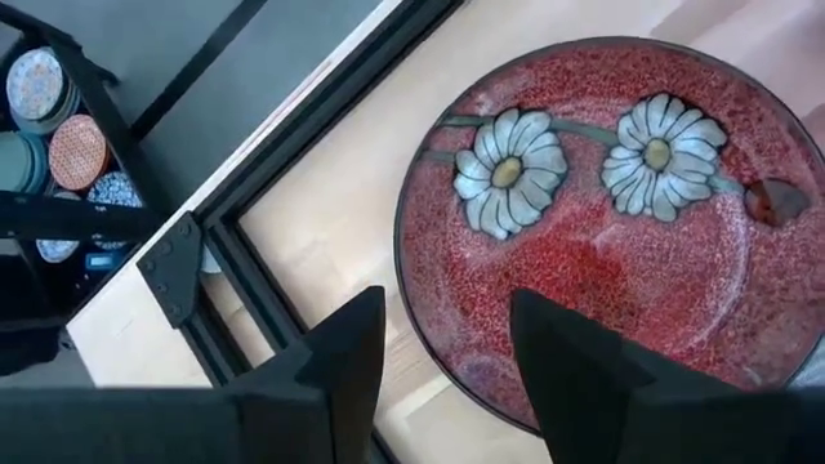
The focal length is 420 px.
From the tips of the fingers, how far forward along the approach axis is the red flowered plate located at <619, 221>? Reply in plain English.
Looks like 122 millimeters.

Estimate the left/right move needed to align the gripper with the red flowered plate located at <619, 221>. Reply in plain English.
Maybe 102 millimeters to the right.

